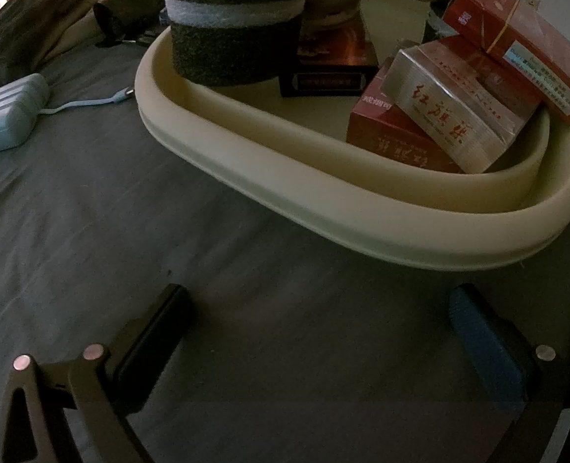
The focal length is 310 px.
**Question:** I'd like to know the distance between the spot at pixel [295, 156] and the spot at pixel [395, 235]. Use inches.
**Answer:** I get 1.6 in.

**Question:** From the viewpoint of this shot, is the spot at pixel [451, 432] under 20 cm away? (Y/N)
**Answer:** Y

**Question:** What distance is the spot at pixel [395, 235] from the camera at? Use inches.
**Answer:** That's 2.6 in.

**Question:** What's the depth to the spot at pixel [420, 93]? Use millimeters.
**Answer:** The camera is 88 mm from the spot at pixel [420, 93].

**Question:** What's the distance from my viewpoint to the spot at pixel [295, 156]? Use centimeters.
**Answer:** Depth: 8.9 cm.

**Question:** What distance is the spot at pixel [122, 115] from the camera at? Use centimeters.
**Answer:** About 17.8 cm.

